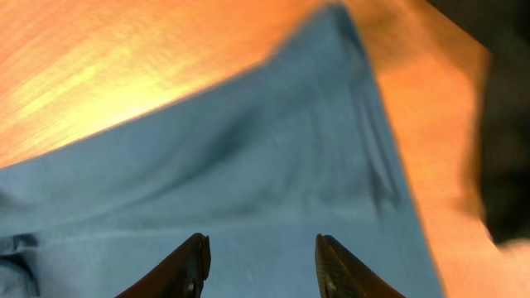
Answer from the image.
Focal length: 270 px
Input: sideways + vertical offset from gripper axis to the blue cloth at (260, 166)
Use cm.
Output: Left by 0.3cm, down by 3.8cm.
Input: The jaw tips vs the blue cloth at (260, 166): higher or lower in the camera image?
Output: Lower.
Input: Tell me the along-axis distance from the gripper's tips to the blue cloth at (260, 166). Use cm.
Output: 12.9cm.
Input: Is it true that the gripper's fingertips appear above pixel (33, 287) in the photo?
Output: Yes.
